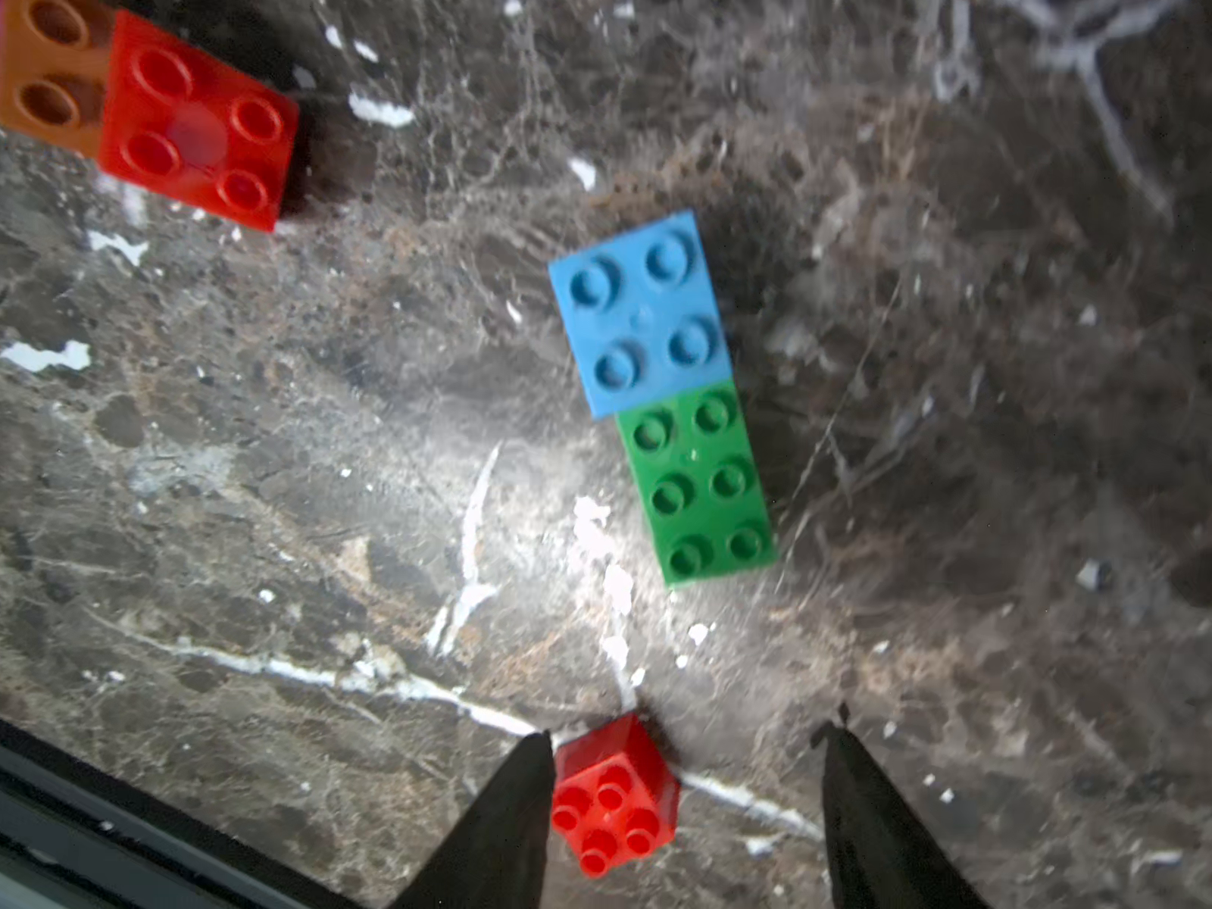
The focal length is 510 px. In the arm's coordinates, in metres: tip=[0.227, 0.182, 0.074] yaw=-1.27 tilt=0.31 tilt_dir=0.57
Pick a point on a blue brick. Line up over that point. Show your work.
Blue brick: at (633, 288)
Where the gripper would land: (700, 603)
Gap right in the picture ≈ -0.013 m
Gap up in the picture ≈ 0.083 m
Picture right, in the arm's axes = (cos(yaw), sin(yaw)) = (cos(-1.27), sin(-1.27)) = (0.296, -0.955)
Picture up, in the arm's axes = (-sin(yaw), cos(yaw)) = (0.955, 0.296)
Move = gap right × picture right + gap up × picture up = -0.013 × (0.296, -0.955) + 0.083 × (0.955, 0.296) = (0.075, 0.037) m
Target = tip + move = (0.227, 0.182) + (0.075, 0.037) = (0.302, 0.219) m
Length of the move = √(0.075² + 0.037²) = 0.084 m
Lined up before moving (within 0.02 m)? 0.084 ≥ 0.02, so no
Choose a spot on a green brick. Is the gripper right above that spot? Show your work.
Green brick: at (688, 449)
Where the gripper would land: (700, 603)
Gap right in the picture ≈ -0.003 m
Gap up in the picture ≈ 0.048 m
Picture right, in the arm's axes = (cos(yaw), sin(yaw)) = (cos(-1.27), sin(-1.27)) = (0.296, -0.955)
Picture up, in the arm's axes = (-sin(yaw), cos(yaw)) = (0.955, 0.296)
Move = gap right × picture right + gap up × picture up = -0.003 × (0.296, -0.955) + 0.048 × (0.955, 0.296) = (0.045, 0.017) m
Target = tip + move = (0.227, 0.182) + (0.045, 0.017) = (0.272, 0.199) m
Length of the move = √(0.045² + 0.017²) = 0.048 m
Lined up (within 0.02 m)? 0.048 ≥ 0.02, so no
